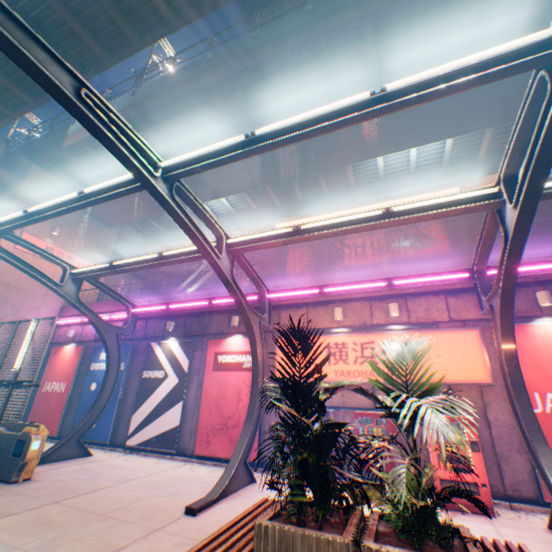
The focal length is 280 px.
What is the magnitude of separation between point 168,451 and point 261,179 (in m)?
14.0

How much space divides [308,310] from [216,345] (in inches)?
168

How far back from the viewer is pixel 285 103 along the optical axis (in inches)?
534

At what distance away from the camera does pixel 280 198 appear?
19.8 metres

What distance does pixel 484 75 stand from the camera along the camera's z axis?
4051 mm

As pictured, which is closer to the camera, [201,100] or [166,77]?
[201,100]

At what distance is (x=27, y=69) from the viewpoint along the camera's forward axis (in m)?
4.06

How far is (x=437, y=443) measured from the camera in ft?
25.4

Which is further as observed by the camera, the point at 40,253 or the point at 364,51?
the point at 364,51

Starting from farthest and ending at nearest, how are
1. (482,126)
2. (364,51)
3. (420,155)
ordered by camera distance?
1. (420,155)
2. (482,126)
3. (364,51)

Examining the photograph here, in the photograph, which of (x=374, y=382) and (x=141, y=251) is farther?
(x=141, y=251)

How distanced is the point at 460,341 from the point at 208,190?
48.9 ft

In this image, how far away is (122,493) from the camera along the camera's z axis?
22.6 ft

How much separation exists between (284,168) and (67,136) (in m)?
13.5

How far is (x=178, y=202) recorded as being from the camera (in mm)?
6535

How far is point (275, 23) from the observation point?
490 inches

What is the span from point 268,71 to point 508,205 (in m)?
11.3

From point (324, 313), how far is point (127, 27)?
13519 millimetres

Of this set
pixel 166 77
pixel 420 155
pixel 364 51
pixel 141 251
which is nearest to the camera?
pixel 364 51

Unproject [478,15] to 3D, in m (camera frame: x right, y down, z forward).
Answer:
(7.52, -9.66, 10.26)

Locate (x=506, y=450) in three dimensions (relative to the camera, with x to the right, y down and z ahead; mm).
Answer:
(6178, 4677, 7391)

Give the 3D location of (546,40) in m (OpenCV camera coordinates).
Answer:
(3.79, -3.31, 3.87)

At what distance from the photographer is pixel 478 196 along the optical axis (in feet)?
20.7
